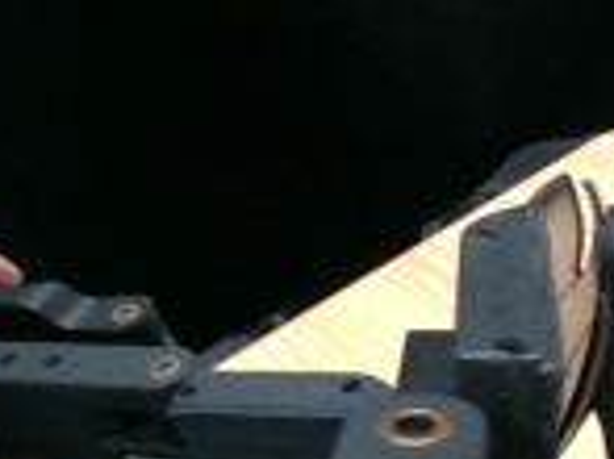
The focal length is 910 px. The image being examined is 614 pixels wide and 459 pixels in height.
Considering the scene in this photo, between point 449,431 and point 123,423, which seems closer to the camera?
point 449,431

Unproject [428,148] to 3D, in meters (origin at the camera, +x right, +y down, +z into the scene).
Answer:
(0.233, -0.154, 1.708)

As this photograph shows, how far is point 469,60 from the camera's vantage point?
66.63 inches

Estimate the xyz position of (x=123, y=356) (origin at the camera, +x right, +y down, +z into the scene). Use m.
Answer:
(-0.030, 0.022, 0.167)

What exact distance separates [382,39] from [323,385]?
59.89 inches

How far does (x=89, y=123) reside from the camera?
1.45 metres

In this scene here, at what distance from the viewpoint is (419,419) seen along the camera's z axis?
7.1 cm

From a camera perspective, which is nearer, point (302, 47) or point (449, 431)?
point (449, 431)

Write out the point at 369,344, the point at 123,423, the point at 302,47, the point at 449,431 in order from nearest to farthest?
1. the point at 449,431
2. the point at 123,423
3. the point at 369,344
4. the point at 302,47

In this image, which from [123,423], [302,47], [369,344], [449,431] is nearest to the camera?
[449,431]

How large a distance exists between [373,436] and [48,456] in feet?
0.40

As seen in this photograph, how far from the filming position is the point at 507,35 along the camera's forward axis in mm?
1704

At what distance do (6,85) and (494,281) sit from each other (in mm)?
1390

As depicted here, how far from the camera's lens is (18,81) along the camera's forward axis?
1.40m

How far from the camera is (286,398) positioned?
0.14 meters

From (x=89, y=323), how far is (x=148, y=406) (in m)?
0.02

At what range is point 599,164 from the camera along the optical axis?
68.8 cm

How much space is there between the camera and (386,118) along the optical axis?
1.66 m

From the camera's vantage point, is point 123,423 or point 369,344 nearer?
point 123,423

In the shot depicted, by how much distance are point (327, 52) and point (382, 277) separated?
0.97 metres

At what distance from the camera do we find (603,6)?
1.76m

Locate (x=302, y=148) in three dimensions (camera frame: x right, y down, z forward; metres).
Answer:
(0.001, -0.141, 1.607)

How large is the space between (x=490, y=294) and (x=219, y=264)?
4.986 ft
